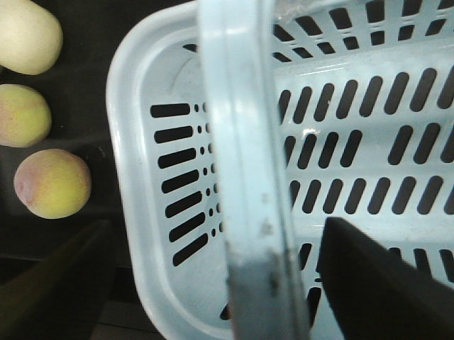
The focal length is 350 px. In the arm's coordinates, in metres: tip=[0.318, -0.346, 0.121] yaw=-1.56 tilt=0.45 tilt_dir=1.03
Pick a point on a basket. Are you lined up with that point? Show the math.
Basket: pixel (362, 67)
Spot straight below the gripper: (304, 159)
Error right in the image ≈ 0.040 m
Error up in the image ≈ 0.077 m
Image right, in the arm's axes = (cos(yaw), sin(yaw)) = (cos(-1.56), sin(-1.56)) = (0.011, -1.000)
Image up, in the arm's axes = (-sin(yaw), cos(yaw)) = (1.000, 0.011)
Move = error right × image right + error up × image up = 0.040 × (0.011, -1.000) + 0.077 × (1.000, 0.011) = (0.077, -0.039) m
Target = tip + move = (0.318, -0.346) + (0.077, -0.039) = (0.395, -0.385) m
Length of the move = √(0.077² + (-0.039)²) = 0.086 m
Lined up (within 0.02 m)? 0.086 ≥ 0.02, so no
